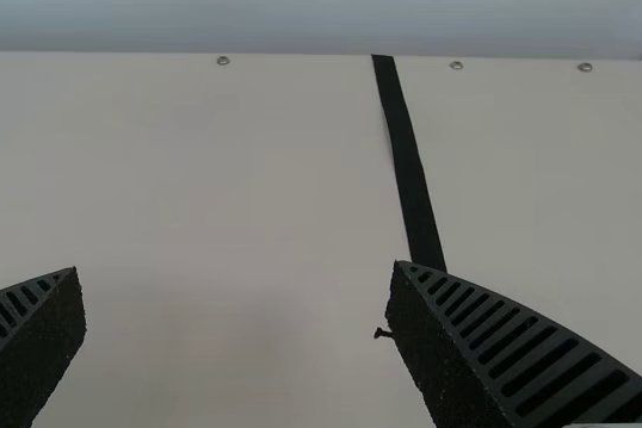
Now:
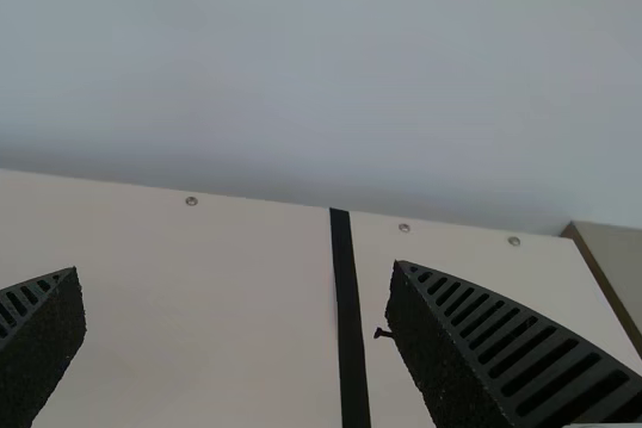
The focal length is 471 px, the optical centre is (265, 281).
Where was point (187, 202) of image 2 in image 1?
[217, 61]
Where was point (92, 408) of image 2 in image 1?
[142, 242]
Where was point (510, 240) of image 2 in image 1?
[579, 66]
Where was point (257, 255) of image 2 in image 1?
[298, 102]
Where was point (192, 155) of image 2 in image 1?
[219, 19]
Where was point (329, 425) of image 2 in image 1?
[394, 241]
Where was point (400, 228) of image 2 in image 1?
[451, 66]
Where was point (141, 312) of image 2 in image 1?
[182, 159]
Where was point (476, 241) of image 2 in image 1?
[540, 71]
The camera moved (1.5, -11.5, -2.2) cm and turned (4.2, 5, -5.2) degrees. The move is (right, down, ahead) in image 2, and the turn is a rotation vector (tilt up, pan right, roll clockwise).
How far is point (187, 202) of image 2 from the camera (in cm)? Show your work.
Same point in image 1: (217, 61)
Lens distortion: small
Corrected for the turn = (217, 61) rotated by (-4.2, -5, 5.2) degrees = (196, 94)
Shift in y = 94 - 202 = -108 px
Pixels from centre = 94 - 281 = -187 px
Depth = (focal length × move down - pixels from centre × move ahead) / shift = (471 × (-11.5) - (-187) × (-2.2)) / (-108) = (-5416.5 - 411.4) / (-108) = -5827.9 / (-108) = 54.0 cm
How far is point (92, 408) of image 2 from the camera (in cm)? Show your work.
Same point in image 1: (142, 242)
Lens distortion: small
Corrected for the turn = (142, 242) rotated by (-4.2, -5, 5.2) degrees = (100, 263)
Shift in y = 263 - 408 = -145 px
Pixels from centre = 263 - 281 = -18 px
Depth = (focal length × move down - pixels from centre × move ahead) / shift = (471 × (-11.5) - (-18) × (-2.2)) / (-145) = (-5416.5 - 39.6) / (-145) = -5456.1 / (-145) = 37.6 cm
